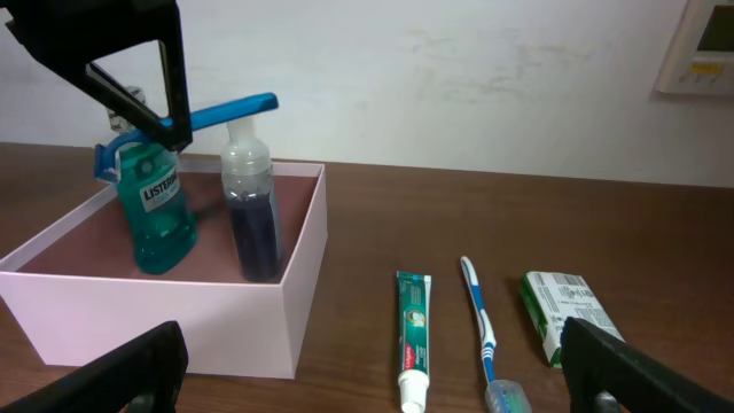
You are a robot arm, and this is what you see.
Q: Horizontal alignment with the toothpaste at column 414, row 285 requires moving which way, left or right?
A: Right.
Q: Is the bottle at column 246, row 154 positioned to the left or right of the gripper in this frame?
A: Left.
Q: What's the approach-axis offset to the toothpaste at column 414, row 285 from the fingertips? Roughly is fine.
A: 9 inches.
